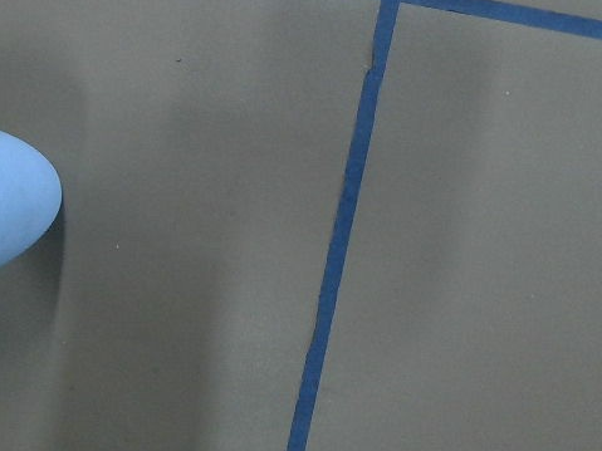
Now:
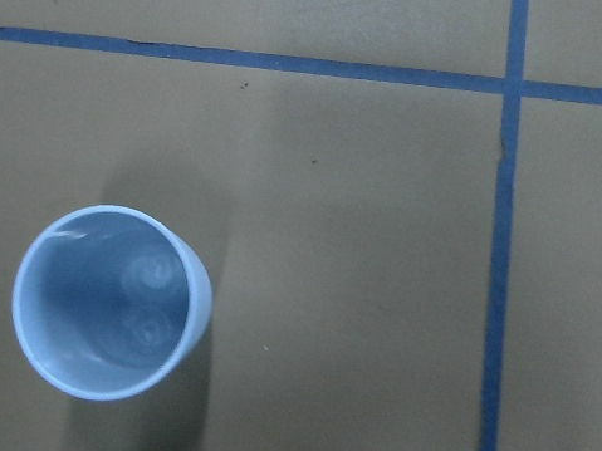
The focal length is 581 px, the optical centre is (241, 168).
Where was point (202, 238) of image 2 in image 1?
[58, 134]
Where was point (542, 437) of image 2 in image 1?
[372, 340]
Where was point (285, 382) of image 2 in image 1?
[135, 280]
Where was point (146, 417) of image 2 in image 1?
out of view
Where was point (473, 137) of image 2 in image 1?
[344, 44]
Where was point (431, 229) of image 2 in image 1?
[291, 137]
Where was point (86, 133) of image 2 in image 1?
out of view
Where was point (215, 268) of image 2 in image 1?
[70, 166]
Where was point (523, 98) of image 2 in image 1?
[401, 4]
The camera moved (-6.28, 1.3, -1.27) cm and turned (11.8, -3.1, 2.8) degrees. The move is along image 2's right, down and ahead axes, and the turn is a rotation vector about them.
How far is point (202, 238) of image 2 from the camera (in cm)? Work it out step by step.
Same point in image 1: (58, 134)
Lens distortion: small
Without the rotation = (58, 134) rotated by (-11.8, 3.1, -2.8) degrees = (92, 262)
Parallax in x = 92 - 202 = -110 px
Pixels from centre = 92 - 241 = -149 px
Depth = (focal length × move right - pixels from centre × move ahead) / parallax = (581 × (-6.28) - (-149) × (-1.27)) / (-110) = (-3648.68 - 189.23) / (-110) = -3837.91 / (-110) = 34.9 cm
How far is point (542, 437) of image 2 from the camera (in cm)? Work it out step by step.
Same point in image 1: (372, 340)
Lens distortion: small
Without the rotation = (372, 340) rotated by (-11.8, 3.1, -2.8) degrees = (431, 476)
Parallax in x = 431 - 542 = -111 px
Pixels from centre = 431 - 241 = 190 px
Depth = (focal length × move right - pixels from centre × move ahead) / parallax = (581 × (-6.28) - 190 × (-1.27)) / (-111) = (-3648.68 - (-241.3)) / (-111) = -3407.38 / (-111) = 30.7 cm
